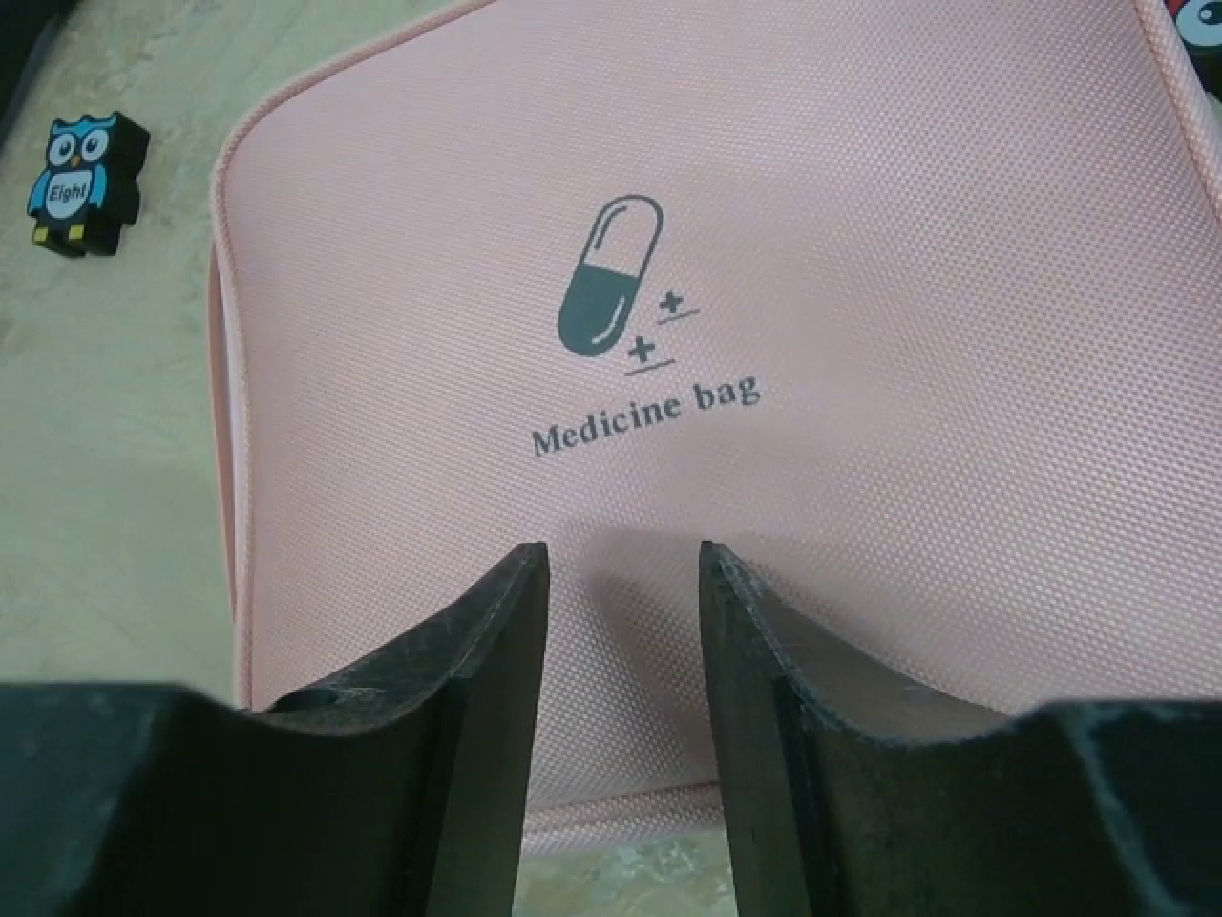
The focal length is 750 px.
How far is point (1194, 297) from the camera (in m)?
0.13
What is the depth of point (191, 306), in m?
0.35
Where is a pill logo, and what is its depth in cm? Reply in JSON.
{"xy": [625, 230], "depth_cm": 17.2}
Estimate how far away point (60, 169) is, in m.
0.38
